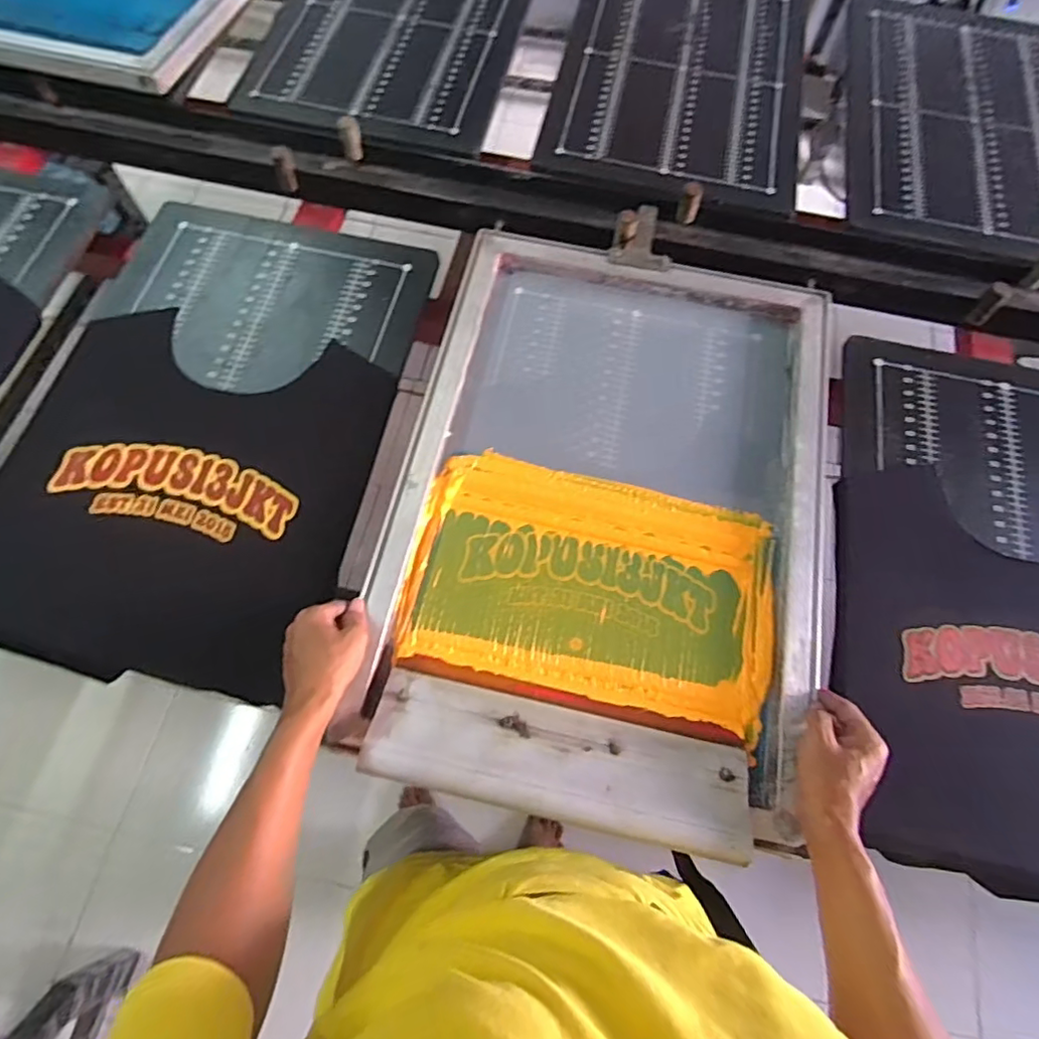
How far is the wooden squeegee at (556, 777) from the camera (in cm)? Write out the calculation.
Edge pixels: (369, 722), (749, 812)
True size ≈ 36.1 cm
Size in pixels = √((749 − 369)² + (812 − 722)²) = 391 px
Focal length ≈ 600 px
Distance from the camera = focal length × true size ÷ size in pixels = 600 × 36.1 ÷ 391 = 55.4 cm
